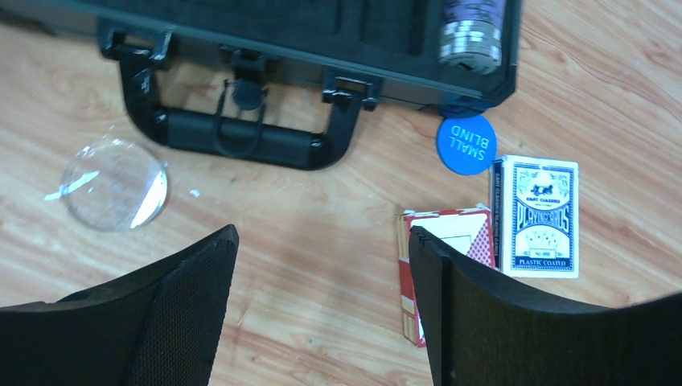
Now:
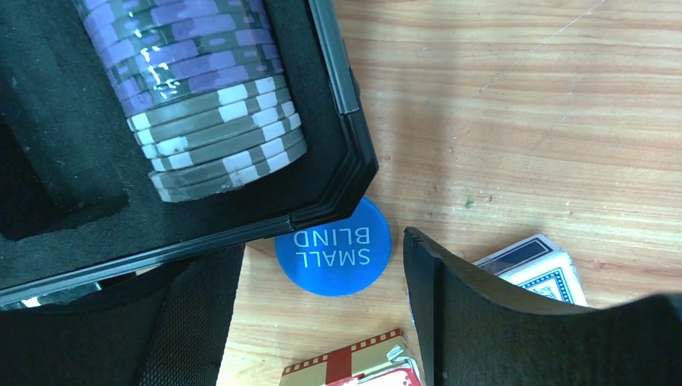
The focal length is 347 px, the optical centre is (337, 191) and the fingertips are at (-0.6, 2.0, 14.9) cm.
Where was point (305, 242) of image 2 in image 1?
[457, 133]
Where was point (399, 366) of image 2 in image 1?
[484, 210]
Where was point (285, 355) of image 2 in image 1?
[400, 204]
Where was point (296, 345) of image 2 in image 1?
[409, 199]
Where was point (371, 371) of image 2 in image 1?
[467, 210]
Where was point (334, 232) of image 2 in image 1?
[472, 134]
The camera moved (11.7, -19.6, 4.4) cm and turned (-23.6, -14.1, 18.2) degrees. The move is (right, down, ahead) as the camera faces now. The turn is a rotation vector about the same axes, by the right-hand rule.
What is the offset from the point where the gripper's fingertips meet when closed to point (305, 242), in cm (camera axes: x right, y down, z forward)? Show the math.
Match in image 1: (457, 133)
Lens distortion: small
Corrected for the turn = (457, 133) rotated by (23.6, 14.1, -18.2) degrees = (542, -124)
Disparity in y = -124 - 242 = -366 px
Pixels from centre = -124 - 191 = -315 px
Depth = (focal length * move down - pixels from centre * move ahead) / disparity = (347 * (-19.6) - (-315) * 4.4) / (-366) = (-6801.2 - (-1386)) / (-366) = -5415.2 / (-366) = 14.8 cm
Right of the camera = (x - centre x) * depth / focal length = (305 - 337) * 14.8 / 347 = -1.4 cm
Down from the camera = (y - centre y) * depth / focal length = (242 - 191) * 14.8 / 347 = 2.2 cm
From the fingertips = (right, down, depth) - fingertips = (-1.4, 2.2, 14.8) - (-0.6, 2.0, 14.9) = (-0.8, 0.2, -0.1) cm
If I closed now, would that point be between the fingertips? yes
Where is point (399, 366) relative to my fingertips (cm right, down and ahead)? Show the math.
Match in image 1: (484, 210)
Lens distortion: small
Corrected for the turn = (484, 210) rotated by (23.6, 14.1, -18.2) degrees = (594, -25)
Disparity in y = -25 - 366 = -391 px
Pixels from centre = -25 - 191 = -216 px
Depth = (focal length * move down - pixels from centre * move ahead) / disparity = (347 * (-19.6) - (-216) * 4.4) / (-391) = (-6801.2 - (-950.4)) / (-391) = -5850.8 / (-391) = 15.0 cm
Right of the camera = (x - centre x) * depth / focal length = (399 - 337) * 15.0 / 347 = 2.7 cm
Down from the camera = (y - centre y) * depth / focal length = (366 - 191) * 15.0 / 347 = 7.6 cm
From the fingertips = (right, down, depth) - fingertips = (2.7, 7.6, 15.0) - (-0.6, 2.0, 14.9) = (3.3, 5.6, 0.1) cm
If I closed now, would that point be between the fingertips? no
